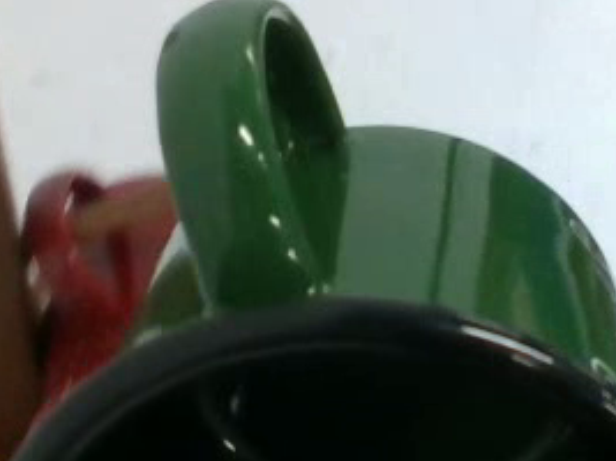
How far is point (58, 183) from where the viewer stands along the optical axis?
424 millimetres

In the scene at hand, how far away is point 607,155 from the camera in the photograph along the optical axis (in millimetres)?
650

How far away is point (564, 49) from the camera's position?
2.264 feet

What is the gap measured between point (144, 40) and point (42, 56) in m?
0.05

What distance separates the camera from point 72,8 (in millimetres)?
680

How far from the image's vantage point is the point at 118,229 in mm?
436

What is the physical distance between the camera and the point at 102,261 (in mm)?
428

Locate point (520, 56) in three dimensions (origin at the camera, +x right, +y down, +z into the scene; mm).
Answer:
(104, -86, 686)

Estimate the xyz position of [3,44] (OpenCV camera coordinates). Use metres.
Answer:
(-0.138, -0.084, 0.662)

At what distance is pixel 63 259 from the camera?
0.41 metres

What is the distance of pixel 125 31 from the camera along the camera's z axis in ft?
2.21

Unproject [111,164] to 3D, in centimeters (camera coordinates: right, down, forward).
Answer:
(-8.5, -2.8, 62.4)

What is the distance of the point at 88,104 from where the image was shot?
644 mm
